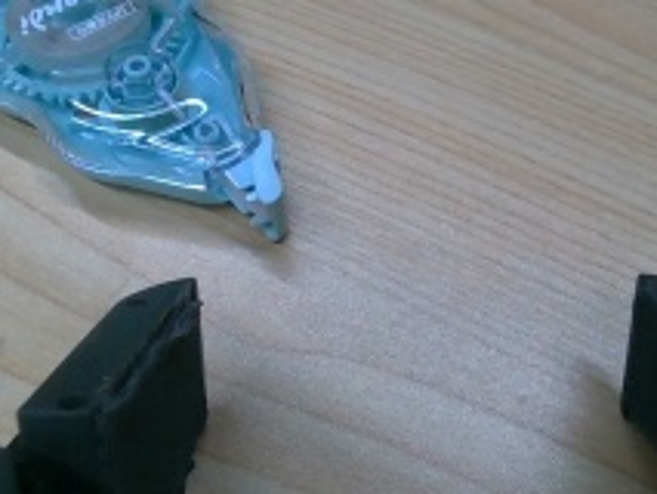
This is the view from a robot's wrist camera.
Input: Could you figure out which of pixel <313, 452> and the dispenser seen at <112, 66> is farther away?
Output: The dispenser seen at <112, 66>
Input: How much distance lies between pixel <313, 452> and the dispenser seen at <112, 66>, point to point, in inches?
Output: 3.3 inches
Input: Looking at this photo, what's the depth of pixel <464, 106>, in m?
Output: 0.140 meters
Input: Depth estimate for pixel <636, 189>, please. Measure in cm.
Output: 12.7 centimeters
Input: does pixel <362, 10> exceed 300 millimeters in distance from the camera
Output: No
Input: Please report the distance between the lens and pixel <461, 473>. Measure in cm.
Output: 10.0 centimeters
